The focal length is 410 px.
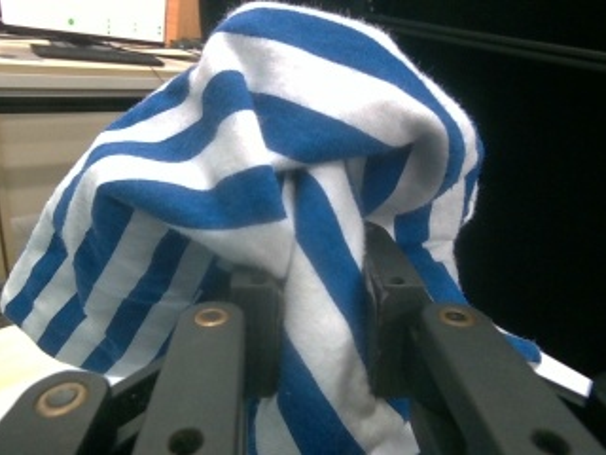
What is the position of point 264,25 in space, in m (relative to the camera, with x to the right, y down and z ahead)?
(-0.008, -0.042, 0.085)

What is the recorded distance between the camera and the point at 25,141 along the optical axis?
1183 mm

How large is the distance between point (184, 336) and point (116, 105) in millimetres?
1051

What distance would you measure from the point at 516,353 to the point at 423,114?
49mm

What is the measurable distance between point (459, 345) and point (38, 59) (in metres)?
1.447

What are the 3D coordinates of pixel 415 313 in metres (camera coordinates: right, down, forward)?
(0.021, 0.016, 0.078)

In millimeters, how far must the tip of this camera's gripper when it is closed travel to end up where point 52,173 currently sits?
1450

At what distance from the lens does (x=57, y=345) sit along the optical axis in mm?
129

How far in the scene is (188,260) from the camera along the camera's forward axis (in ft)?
0.308

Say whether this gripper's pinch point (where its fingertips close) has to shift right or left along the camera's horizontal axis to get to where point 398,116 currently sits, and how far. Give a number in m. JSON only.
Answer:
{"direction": "right", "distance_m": 0.019}

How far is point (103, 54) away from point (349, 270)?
1.587 metres

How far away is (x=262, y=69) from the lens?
85 millimetres

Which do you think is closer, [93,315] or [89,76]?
[93,315]

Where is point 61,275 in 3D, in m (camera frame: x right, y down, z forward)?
(-0.074, 0.015, 0.120)

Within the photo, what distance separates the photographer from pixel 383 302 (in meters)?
0.077

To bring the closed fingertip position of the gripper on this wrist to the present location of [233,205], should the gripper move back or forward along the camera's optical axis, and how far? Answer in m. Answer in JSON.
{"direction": "back", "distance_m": 0.032}

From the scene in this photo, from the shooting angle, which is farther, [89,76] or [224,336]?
[89,76]

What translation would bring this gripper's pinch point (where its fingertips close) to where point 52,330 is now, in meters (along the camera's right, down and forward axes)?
(-0.082, 0.027, 0.014)

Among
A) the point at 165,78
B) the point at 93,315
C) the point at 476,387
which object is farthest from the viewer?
the point at 165,78

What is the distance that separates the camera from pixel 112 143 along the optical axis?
0.304 ft

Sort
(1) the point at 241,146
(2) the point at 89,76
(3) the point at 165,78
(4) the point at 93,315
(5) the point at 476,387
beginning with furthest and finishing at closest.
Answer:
(3) the point at 165,78 → (2) the point at 89,76 → (4) the point at 93,315 → (1) the point at 241,146 → (5) the point at 476,387

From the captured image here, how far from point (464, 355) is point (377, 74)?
0.186ft

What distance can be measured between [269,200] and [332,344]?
0.031m

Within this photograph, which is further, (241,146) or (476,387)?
(241,146)

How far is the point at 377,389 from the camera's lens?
0.082 metres

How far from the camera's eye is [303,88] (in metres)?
0.084

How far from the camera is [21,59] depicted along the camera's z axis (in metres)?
1.108
